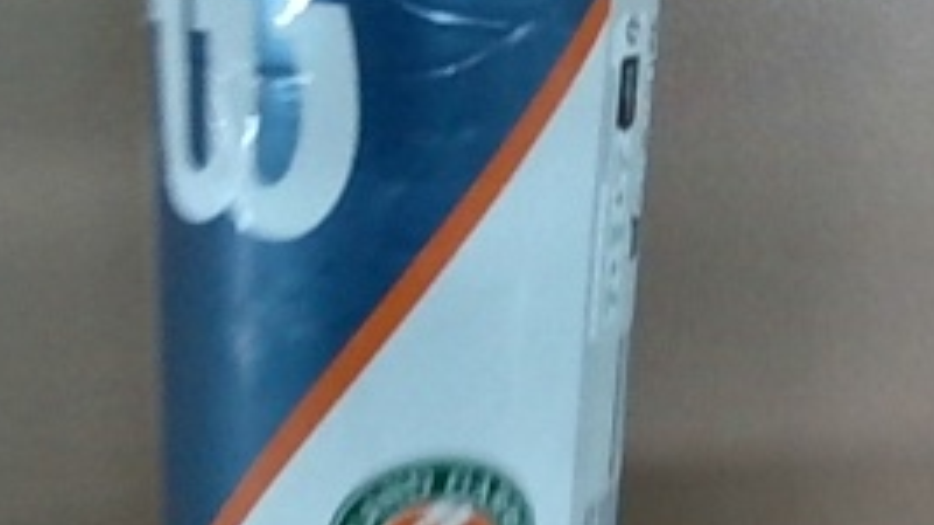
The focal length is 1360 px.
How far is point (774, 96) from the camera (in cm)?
23.8
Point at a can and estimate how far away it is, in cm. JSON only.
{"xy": [400, 8], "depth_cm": 16.4}
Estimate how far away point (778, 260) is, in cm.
24.7
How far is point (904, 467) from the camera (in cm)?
25.9
